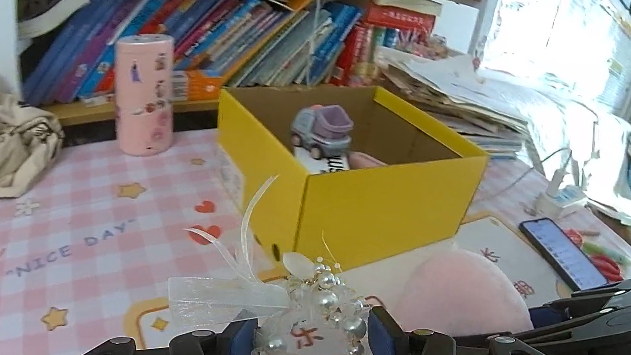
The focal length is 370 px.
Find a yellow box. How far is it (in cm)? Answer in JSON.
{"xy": [373, 213], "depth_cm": 34.1}
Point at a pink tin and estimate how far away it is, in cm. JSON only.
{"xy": [143, 62], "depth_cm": 41.3}
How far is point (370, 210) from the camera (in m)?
0.34
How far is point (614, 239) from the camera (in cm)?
56.4
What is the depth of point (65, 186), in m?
0.40
